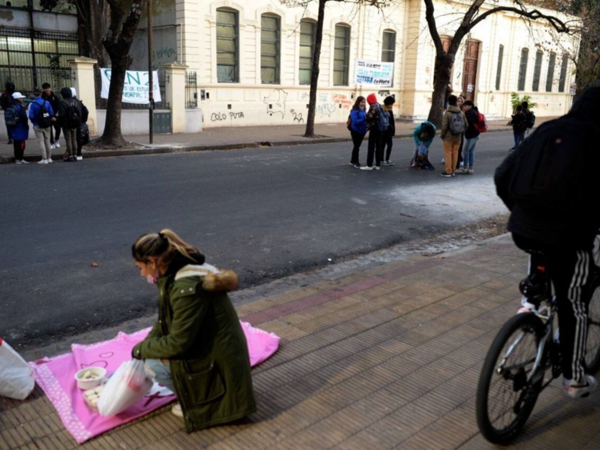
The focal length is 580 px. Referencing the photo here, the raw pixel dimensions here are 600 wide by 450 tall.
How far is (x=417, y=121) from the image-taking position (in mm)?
30422

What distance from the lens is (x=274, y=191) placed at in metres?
10.5

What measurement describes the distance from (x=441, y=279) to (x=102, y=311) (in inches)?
130

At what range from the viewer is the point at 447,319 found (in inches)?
191

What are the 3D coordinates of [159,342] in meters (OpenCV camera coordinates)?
(-0.76, 0.64, 3.14)

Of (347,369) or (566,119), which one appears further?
(347,369)

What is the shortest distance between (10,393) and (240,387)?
1489 mm

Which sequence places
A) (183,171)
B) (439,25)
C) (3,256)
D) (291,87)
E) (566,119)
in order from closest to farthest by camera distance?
(566,119), (3,256), (183,171), (291,87), (439,25)

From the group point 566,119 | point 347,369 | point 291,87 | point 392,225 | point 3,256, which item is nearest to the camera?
point 566,119

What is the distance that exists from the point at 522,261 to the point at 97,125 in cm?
1565

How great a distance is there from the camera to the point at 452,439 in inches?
126

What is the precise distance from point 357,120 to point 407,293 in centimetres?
864

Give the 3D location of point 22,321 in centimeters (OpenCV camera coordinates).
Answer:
(-231, 81, 485)

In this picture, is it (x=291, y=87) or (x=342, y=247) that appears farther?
(x=291, y=87)

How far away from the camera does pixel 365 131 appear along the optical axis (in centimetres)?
1374

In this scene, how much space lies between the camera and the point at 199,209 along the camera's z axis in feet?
28.8

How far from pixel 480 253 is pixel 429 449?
4.28 metres

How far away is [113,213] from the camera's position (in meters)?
8.48

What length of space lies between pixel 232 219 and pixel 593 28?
18296 millimetres

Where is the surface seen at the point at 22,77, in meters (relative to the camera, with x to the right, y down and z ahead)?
(-9.00, -4.77, 18.90)

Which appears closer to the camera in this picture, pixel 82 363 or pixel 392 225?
pixel 82 363

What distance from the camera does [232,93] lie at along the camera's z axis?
24273mm

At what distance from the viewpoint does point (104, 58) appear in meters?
23.2
